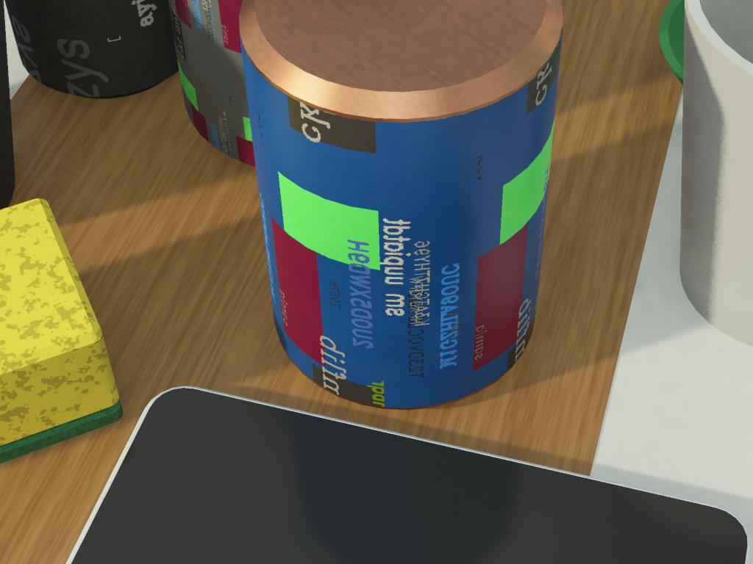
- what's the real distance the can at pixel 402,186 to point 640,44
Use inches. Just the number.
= 7.8
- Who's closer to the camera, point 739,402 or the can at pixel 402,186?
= can at pixel 402,186
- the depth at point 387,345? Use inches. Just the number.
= 13.8
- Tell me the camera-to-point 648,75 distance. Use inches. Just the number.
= 18.3
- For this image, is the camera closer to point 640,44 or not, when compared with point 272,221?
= no
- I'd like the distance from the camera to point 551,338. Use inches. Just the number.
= 15.3
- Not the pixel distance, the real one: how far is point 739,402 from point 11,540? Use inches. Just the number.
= 7.6
